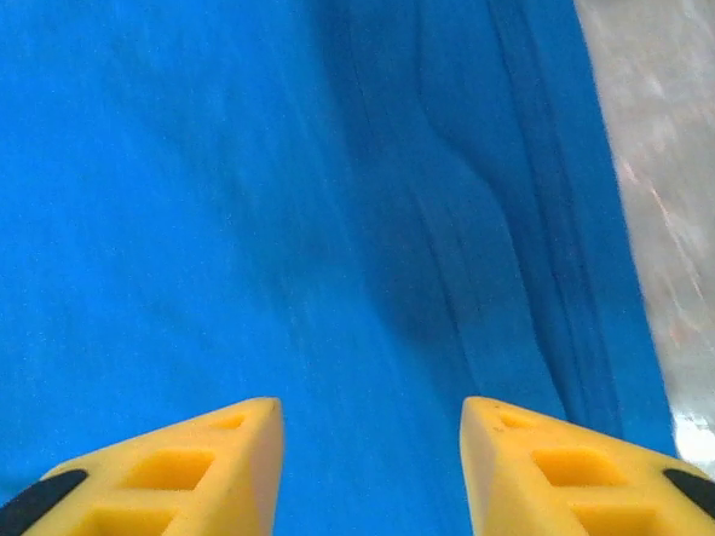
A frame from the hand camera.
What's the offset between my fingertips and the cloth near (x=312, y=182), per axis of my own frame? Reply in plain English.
0.6 inches to the left, 1.2 inches up and 2.1 inches forward in the hand's frame.
